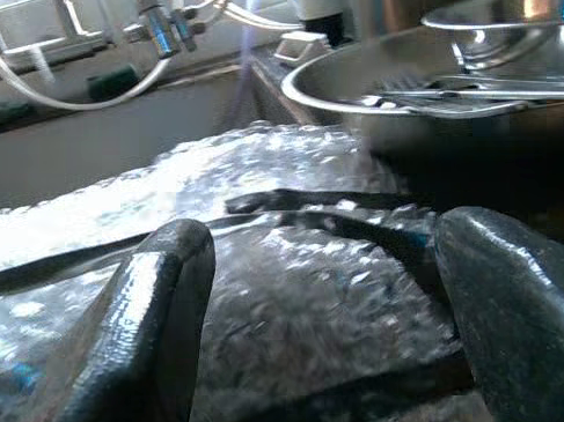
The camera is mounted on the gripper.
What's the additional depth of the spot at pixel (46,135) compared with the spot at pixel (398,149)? 38.2 cm.
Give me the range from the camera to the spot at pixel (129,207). 15.1 cm.
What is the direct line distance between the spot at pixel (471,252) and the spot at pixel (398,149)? 9.2 cm.
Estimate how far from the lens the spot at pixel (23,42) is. 56.4 cm.
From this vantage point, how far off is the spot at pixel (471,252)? 8.4 cm.
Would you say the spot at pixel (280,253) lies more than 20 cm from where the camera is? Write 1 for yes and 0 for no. 0
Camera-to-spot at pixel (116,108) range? 55.4 cm.
